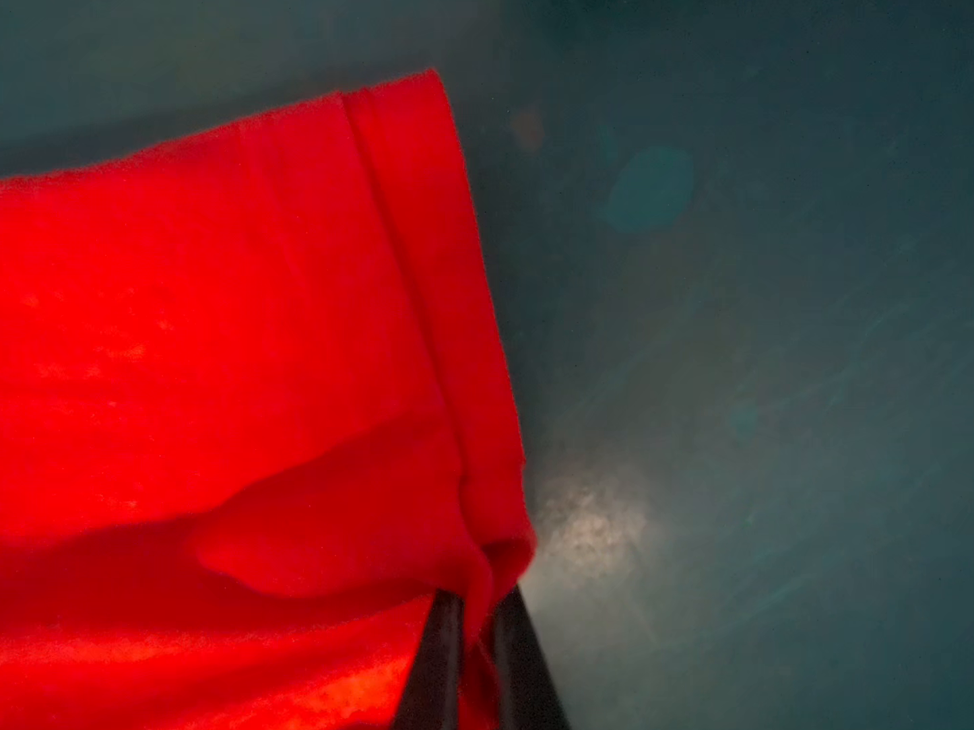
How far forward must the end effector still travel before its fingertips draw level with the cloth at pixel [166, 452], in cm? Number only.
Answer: 1.6
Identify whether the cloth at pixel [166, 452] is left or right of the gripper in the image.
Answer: left
